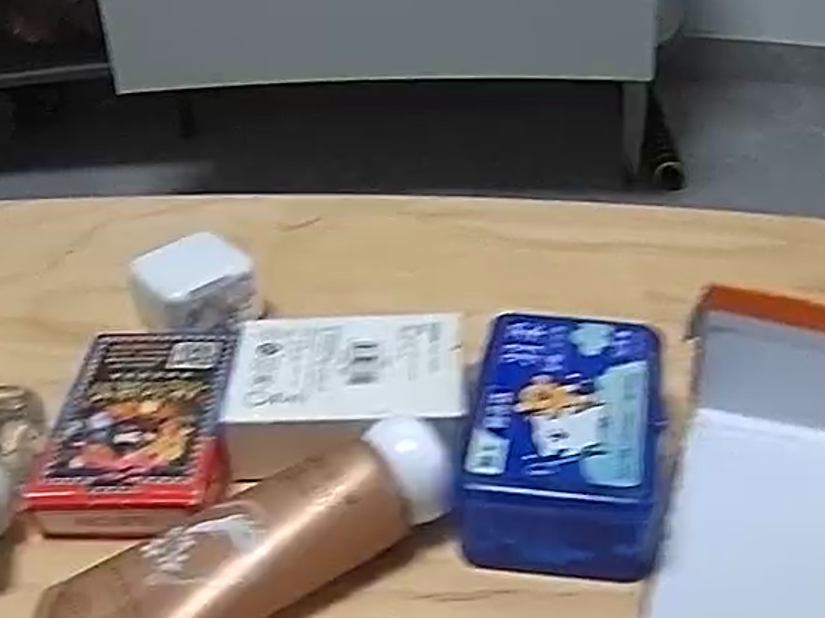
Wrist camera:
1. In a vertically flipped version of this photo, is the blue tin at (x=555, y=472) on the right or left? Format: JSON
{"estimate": "right"}
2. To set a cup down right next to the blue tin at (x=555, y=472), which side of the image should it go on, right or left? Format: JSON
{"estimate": "right"}
